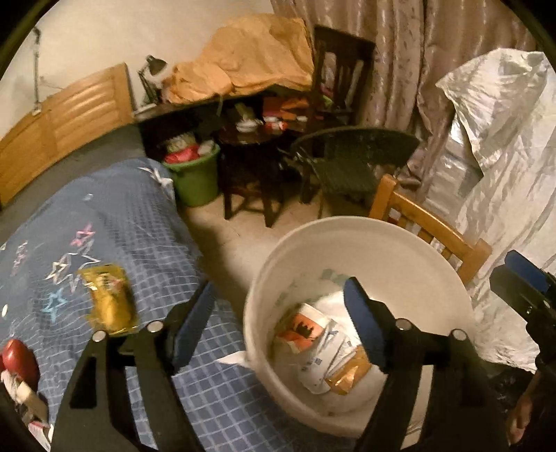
**Question:** Is it the spot at pixel (171, 77) or the spot at pixel (221, 397) that's farther from the camera?
**Answer:** The spot at pixel (171, 77)

**Question:** Is it the spot at pixel (238, 357) or the spot at pixel (301, 240) that's farther from the camera?
**Answer:** The spot at pixel (301, 240)

**Question:** Is it the spot at pixel (417, 306) or the spot at pixel (259, 82) that's farther from the camera?
**Answer:** The spot at pixel (259, 82)

**Question:** Let me check the distance from the spot at pixel (171, 77) to the spot at pixel (301, 240).
**Answer:** ~156.1 cm

**Question:** Distance, the spot at pixel (210, 343) to the spot at pixel (417, 306)?
**Answer:** ~26.9 cm

